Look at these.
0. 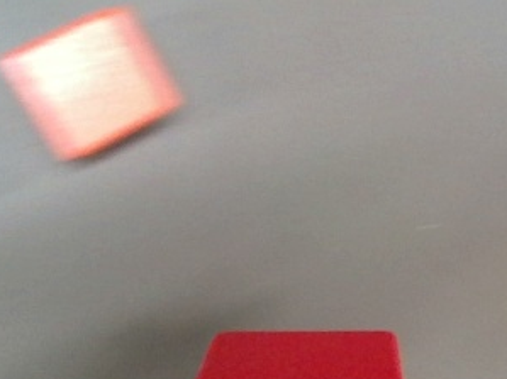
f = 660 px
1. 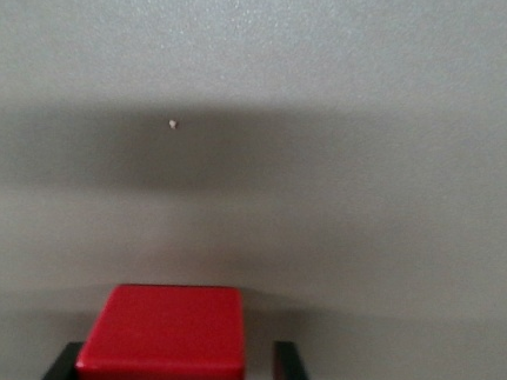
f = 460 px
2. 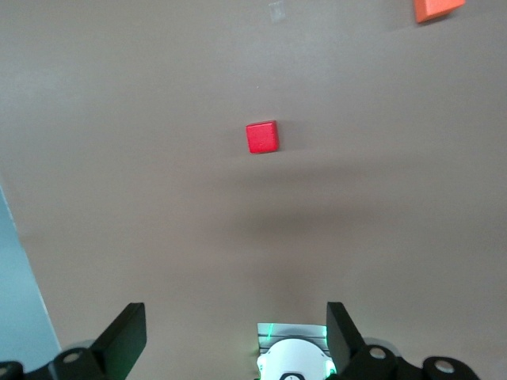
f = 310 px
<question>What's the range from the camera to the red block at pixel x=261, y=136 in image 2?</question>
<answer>The red block at pixel x=261, y=136 in image 2 sits about 53.9cm away.</answer>
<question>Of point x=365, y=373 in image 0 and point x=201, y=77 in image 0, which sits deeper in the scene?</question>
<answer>Point x=201, y=77 in image 0 is further away.</answer>
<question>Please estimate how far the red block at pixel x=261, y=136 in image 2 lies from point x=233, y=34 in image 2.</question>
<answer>That's roughly 18.7cm.</answer>
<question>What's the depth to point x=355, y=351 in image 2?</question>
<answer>It's 11.3cm away.</answer>
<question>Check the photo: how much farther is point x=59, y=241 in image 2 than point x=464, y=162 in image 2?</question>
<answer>Depth difference is 20.1cm.</answer>
